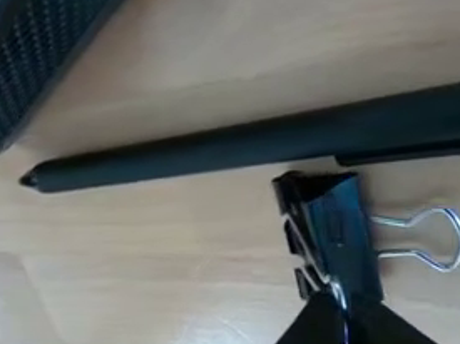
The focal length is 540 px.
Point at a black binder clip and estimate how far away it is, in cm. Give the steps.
Position in the image: (322, 206)
Edge pixels: (290, 248), (452, 209)
Size in the image = sqrt((452 - 290)**2 + (248 - 209)**2) = 167 px
Real size ~ 3.7 cm
Depth = focal length * real size / size in the image = 540 * 3.7 / 167 = 12.0 cm
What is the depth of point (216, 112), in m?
0.132
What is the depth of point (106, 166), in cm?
15.1
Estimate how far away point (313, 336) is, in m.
0.082
